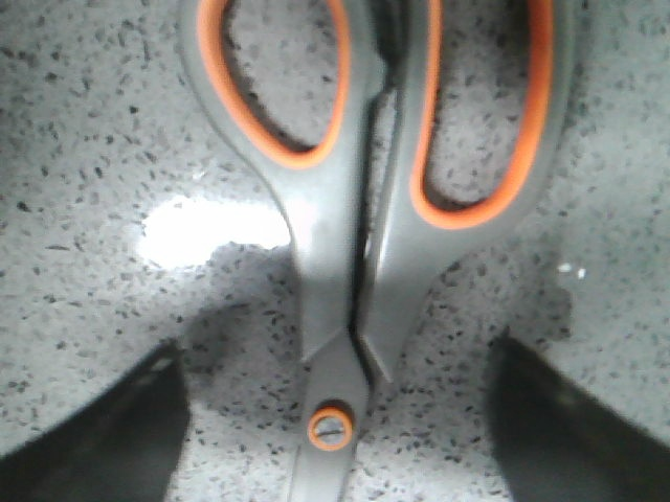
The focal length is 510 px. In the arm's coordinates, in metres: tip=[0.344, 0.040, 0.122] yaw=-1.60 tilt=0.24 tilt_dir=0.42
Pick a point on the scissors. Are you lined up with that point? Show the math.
Scissors: at (363, 284)
Going straight down, the gripper lands at: (343, 369)
Error right in the image ≈ 0.005 m
Error up in the image ≈ 0.020 m
Image right, in the arm's axes = (cos(yaw), sin(yaw)) = (cos(-1.60), sin(-1.60)) = (-0.029, -1.000)
Image up, in the arm's axes = (-sin(yaw), cos(yaw)) = (1.000, -0.029)
Move = error right × image right + error up × image up = 0.005 × (-0.029, -1.000) + 0.020 × (1.000, -0.029) = (0.020, -0.006) m
New position = tip + move = (0.344, 0.040) + (0.020, -0.006) = (0.364, 0.034) m
Distance to move = √(0.020² + (-0.006)²) = 0.021 m
Lined up (within 0.02 m)? 0.021 ≥ 0.02, so no
